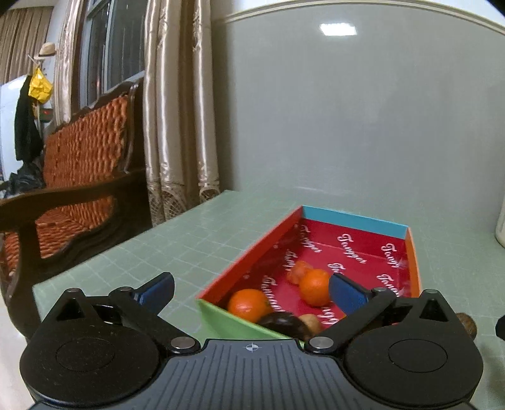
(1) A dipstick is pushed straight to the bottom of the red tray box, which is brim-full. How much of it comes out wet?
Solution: 2.1 in.
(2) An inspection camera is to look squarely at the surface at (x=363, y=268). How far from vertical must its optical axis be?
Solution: 1 degree.
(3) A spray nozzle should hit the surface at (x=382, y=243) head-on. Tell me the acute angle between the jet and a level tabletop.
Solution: 2 degrees.
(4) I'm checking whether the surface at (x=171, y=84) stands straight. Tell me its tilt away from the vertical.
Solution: 2 degrees.
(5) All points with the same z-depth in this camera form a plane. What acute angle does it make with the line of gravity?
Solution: 19 degrees.
